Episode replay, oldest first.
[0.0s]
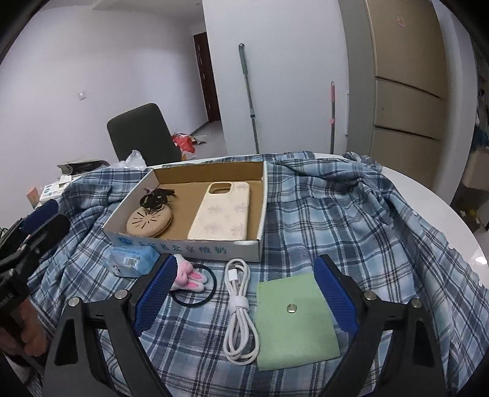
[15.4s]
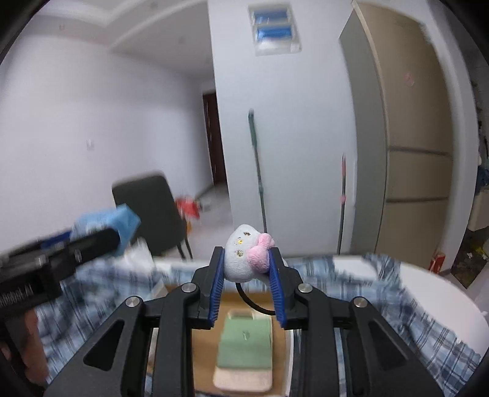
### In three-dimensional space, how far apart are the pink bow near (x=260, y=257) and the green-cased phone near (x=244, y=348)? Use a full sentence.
The direct distance between the pink bow near (x=260, y=257) and the green-cased phone near (x=244, y=348) works out to 18.4 cm.

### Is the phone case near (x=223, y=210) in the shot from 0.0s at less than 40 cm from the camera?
Yes

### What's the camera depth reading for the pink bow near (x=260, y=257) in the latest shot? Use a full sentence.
Judging by eye, the pink bow near (x=260, y=257) in the latest shot is 10.8 cm from the camera.

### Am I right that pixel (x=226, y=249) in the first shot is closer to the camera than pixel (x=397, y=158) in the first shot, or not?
Yes

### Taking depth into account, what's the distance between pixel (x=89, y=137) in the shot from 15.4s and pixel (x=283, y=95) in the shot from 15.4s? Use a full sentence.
Pixel (x=89, y=137) in the shot from 15.4s and pixel (x=283, y=95) in the shot from 15.4s are 175.4 cm apart.

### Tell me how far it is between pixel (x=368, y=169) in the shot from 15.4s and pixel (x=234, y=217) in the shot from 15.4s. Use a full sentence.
Between pixel (x=368, y=169) in the shot from 15.4s and pixel (x=234, y=217) in the shot from 15.4s, the distance is 102.4 cm.

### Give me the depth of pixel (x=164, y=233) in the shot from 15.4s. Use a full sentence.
The camera sees pixel (x=164, y=233) in the shot from 15.4s at a depth of 107.0 cm.

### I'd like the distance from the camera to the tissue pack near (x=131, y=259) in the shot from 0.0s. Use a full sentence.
The depth of the tissue pack near (x=131, y=259) in the shot from 0.0s is 19.4 cm.

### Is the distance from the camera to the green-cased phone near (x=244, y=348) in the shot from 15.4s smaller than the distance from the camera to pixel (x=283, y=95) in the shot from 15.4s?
Yes

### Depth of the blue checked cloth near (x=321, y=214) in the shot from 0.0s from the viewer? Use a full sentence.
Seen from the camera, the blue checked cloth near (x=321, y=214) in the shot from 0.0s lies at a depth of 26.2 cm.

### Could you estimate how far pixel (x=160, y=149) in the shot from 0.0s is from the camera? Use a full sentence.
The z-distance from the camera to pixel (x=160, y=149) in the shot from 0.0s is 104.5 cm.

